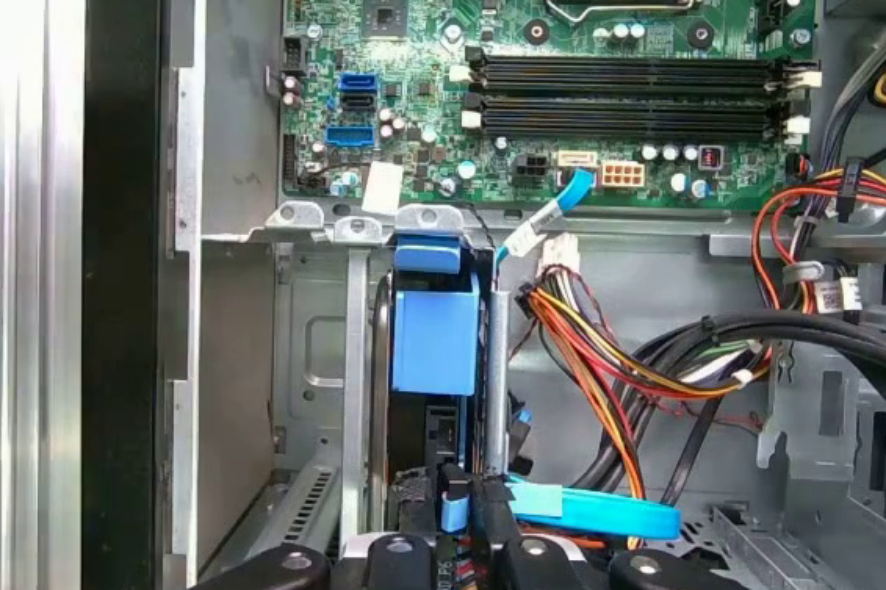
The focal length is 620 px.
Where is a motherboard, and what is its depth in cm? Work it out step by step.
Pixel: (495, 39)
Endpoints: (284, 46), (813, 46)
Size in the image = 813 − 284 = 529 px
Actual size ≈ 25.1 cm
Distance = focal length × actual size ÷ size in the image = 620 × 25.1 ÷ 529 = 29.4 cm
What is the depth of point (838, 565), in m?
0.259
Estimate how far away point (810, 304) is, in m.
0.264
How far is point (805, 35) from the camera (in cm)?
28.4
